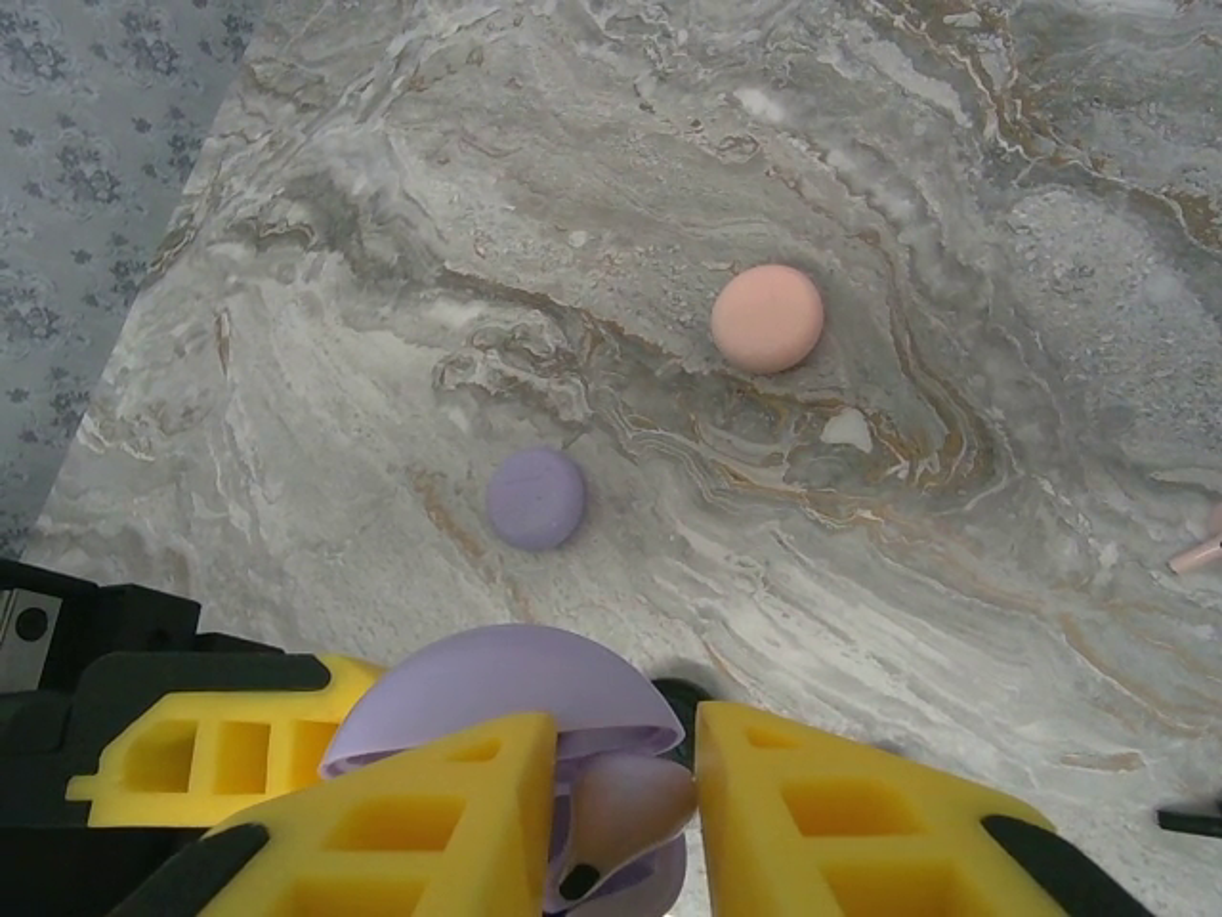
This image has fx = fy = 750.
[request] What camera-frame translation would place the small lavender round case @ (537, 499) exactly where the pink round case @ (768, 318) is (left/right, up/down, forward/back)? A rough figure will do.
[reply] 10 centimeters right / 8 centimeters up / 2 centimeters back.
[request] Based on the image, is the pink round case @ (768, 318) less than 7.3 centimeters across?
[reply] Yep.
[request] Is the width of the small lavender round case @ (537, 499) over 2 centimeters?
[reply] Yep.
